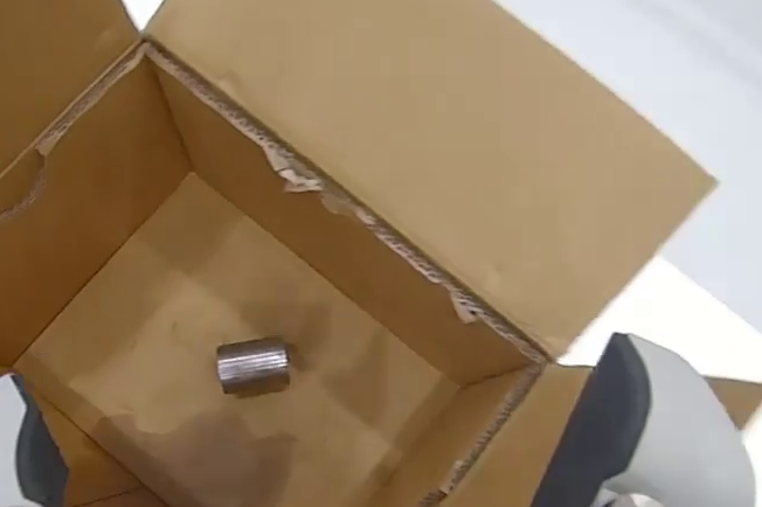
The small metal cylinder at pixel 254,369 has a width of 5.6 centimeters.
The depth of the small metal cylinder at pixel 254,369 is 41.9 centimeters.
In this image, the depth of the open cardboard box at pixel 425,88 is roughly 29.4 centimeters.
